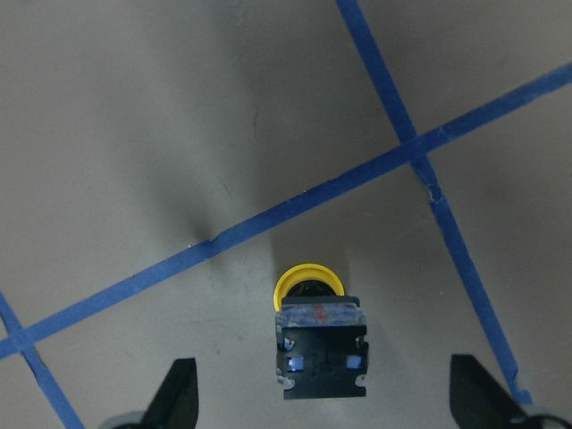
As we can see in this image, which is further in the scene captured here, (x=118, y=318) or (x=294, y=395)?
(x=118, y=318)

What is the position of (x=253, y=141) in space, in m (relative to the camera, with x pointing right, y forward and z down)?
(-0.019, 0.220, -0.040)

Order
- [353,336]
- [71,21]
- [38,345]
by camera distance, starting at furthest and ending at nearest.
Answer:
[38,345], [71,21], [353,336]

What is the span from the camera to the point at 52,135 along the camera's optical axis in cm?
21.6

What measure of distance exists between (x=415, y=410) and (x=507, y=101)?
0.182 metres

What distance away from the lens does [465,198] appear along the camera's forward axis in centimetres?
22.7

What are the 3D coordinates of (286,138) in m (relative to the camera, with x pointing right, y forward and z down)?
(-0.001, 0.220, -0.042)

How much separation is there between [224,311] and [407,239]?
0.109 m

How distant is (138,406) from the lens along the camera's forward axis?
0.237 m

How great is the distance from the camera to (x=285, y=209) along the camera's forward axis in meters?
0.225

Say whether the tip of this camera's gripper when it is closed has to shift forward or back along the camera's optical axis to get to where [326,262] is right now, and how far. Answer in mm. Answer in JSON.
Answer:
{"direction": "forward", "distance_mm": 69}

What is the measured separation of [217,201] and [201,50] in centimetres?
7.8

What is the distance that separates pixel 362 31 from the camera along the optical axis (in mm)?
214

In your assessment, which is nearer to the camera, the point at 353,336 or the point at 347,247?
the point at 353,336

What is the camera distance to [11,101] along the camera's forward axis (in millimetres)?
213

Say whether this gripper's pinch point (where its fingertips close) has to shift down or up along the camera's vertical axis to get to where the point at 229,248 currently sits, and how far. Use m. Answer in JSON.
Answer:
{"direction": "up", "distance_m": 0.040}

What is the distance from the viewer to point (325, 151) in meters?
0.221

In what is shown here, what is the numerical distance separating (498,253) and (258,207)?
13.6 centimetres

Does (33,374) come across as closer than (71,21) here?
No

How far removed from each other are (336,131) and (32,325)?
19.8cm

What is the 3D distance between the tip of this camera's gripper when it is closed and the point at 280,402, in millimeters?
96

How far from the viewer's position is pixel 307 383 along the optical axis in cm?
15.9

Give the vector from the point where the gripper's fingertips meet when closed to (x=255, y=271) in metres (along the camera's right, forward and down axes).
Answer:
(-0.031, 0.068, -0.027)

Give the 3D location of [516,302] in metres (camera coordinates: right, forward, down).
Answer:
(0.130, 0.236, 0.049)

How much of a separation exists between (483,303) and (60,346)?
0.784ft

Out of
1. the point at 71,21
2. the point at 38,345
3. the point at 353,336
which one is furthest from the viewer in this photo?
the point at 38,345

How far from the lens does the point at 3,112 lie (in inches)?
8.40
